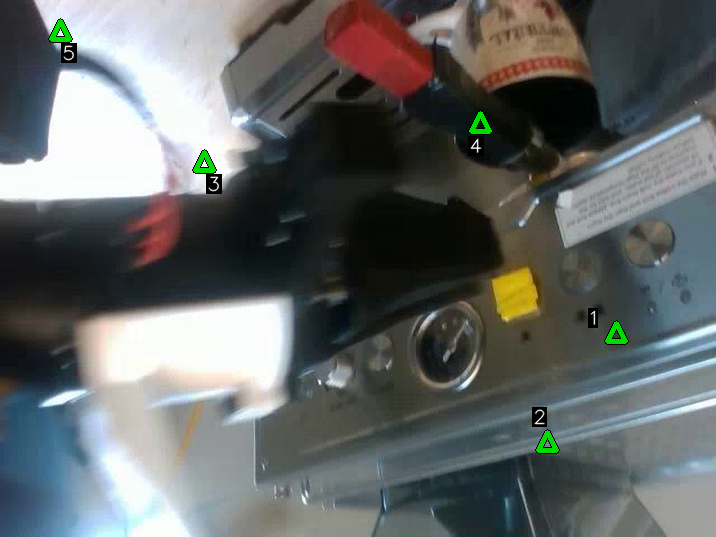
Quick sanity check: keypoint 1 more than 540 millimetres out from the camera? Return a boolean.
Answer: false
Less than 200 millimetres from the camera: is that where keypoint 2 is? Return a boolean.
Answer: false
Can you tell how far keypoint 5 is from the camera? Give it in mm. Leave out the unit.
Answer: 492
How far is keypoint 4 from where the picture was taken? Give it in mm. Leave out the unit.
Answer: 308
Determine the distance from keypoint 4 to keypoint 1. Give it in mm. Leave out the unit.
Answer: 109
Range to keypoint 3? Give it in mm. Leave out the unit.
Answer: 638
